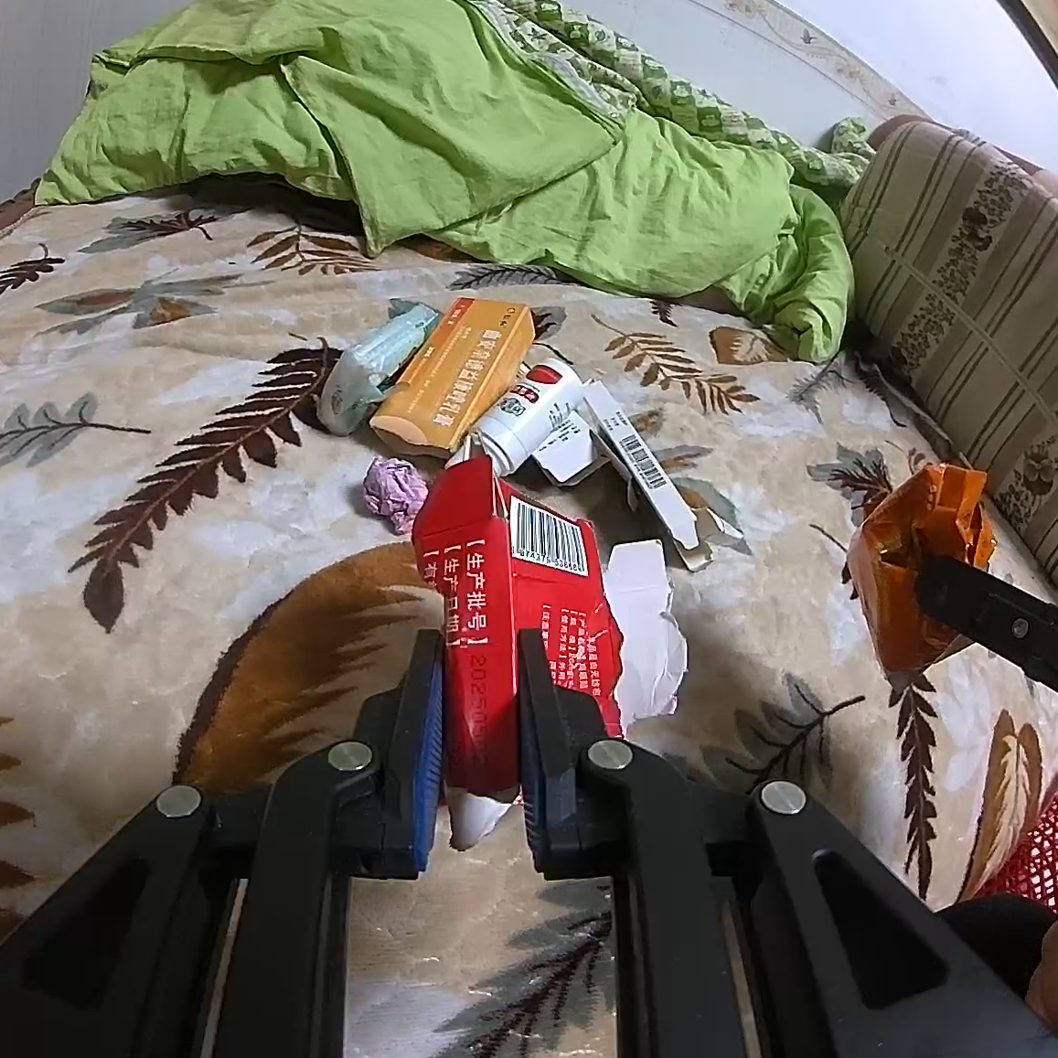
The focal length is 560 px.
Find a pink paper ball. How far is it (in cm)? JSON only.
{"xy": [396, 489], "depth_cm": 23.8}
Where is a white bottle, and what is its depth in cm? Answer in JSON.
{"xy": [527, 422], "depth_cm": 26.0}
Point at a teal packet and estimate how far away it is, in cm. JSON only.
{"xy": [372, 361], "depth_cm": 25.8}
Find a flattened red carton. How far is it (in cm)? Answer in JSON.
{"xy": [508, 596], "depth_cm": 10.7}
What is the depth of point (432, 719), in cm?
9.1
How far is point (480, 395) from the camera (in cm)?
27.7
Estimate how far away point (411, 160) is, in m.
0.47
